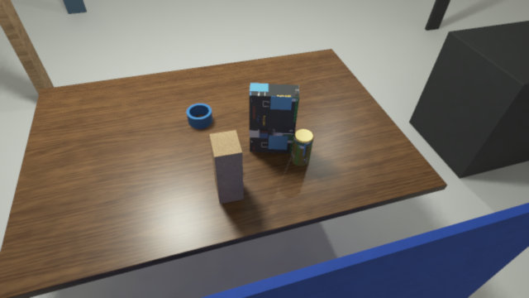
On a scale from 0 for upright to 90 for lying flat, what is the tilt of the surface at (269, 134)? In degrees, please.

~0°

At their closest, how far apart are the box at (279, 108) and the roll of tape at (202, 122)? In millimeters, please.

~177 mm

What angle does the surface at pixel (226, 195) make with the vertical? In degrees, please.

~0°

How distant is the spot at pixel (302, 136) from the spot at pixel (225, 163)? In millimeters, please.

~307 mm

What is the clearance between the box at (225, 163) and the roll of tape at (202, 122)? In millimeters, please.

~271 mm

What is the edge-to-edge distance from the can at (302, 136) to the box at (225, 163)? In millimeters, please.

~201 mm

